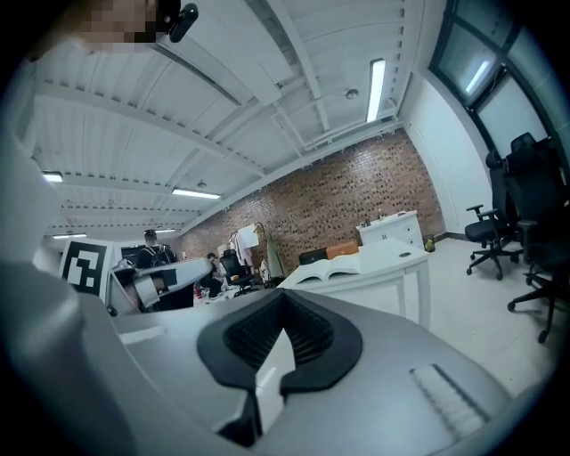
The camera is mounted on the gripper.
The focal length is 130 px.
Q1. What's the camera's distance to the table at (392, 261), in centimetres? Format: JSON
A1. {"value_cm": 52.8}

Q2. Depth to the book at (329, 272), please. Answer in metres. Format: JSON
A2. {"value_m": 0.620}

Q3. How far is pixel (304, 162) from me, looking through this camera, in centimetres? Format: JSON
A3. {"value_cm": 282.1}

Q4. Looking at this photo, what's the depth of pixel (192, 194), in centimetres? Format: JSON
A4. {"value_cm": 254.5}

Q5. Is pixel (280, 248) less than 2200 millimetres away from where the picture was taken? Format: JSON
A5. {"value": false}

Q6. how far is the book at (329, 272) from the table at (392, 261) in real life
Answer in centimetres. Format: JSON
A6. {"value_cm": 31.0}

